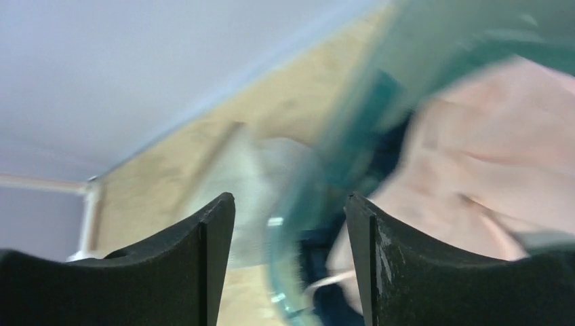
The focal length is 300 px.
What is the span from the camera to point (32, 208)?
74.5 centimetres

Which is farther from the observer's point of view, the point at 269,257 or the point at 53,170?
the point at 53,170

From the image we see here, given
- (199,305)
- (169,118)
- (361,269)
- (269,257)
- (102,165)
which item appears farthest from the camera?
(102,165)

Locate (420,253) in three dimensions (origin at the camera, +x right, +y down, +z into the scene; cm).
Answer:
(3.2, 2.1, 7.3)

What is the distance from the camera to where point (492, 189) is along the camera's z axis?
220 mm

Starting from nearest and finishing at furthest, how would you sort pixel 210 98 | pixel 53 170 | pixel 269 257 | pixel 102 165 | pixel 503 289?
1. pixel 503 289
2. pixel 269 257
3. pixel 210 98
4. pixel 53 170
5. pixel 102 165

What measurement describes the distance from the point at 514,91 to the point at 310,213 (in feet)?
0.649

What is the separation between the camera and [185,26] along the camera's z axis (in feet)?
1.330

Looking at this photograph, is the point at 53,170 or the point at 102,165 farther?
the point at 102,165

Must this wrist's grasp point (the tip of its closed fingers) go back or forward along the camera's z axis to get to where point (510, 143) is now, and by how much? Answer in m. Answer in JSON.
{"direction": "forward", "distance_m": 0.037}

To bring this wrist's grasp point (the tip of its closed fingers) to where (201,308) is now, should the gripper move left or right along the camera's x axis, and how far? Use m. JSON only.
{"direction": "left", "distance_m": 0.029}

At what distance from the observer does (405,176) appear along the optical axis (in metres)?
0.274

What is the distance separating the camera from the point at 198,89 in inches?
20.92

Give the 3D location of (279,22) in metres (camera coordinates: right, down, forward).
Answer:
(-0.019, -0.208, 0.418)

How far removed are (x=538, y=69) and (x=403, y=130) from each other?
11.8cm

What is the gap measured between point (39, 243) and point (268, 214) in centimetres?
76.2

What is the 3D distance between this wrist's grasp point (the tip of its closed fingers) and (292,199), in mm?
145

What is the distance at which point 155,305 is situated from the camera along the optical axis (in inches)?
2.59

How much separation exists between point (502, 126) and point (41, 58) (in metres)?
0.568

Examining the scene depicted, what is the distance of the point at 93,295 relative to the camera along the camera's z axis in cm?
5.0

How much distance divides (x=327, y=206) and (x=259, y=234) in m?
0.078

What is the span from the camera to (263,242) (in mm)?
313

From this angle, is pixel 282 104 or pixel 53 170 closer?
pixel 282 104

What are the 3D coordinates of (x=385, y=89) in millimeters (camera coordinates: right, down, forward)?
(90, -76, 287)

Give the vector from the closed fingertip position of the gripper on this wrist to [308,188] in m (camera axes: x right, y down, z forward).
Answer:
(0.017, 0.005, 0.146)

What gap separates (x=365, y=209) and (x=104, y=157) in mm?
779

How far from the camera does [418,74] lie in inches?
11.05
